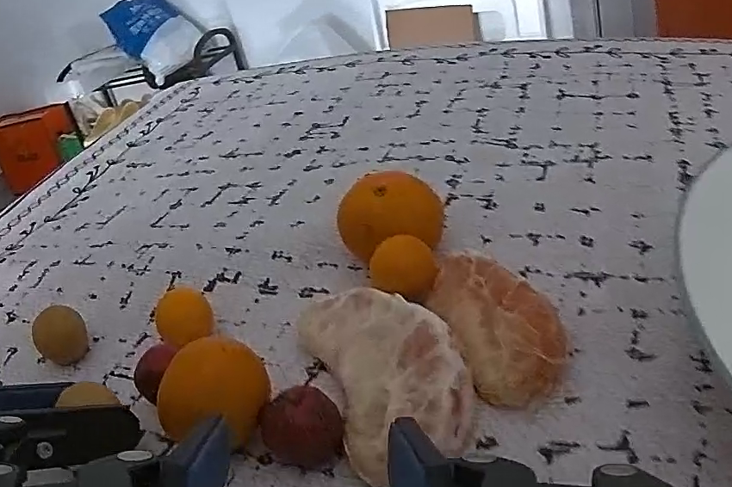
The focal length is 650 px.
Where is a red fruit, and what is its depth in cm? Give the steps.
Pixel: (300, 427)
Endpoints: (284, 391), (321, 467)
Apparent size = √((321 - 284)² + (467 - 391)²) = 85 px
Physical size ≈ 2.6 cm
Depth = focal length × physical size / apparent size = 650 × 2.6 / 85 = 19.9 cm
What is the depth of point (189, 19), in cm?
191.1
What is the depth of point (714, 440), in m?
0.155
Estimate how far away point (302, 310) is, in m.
0.258
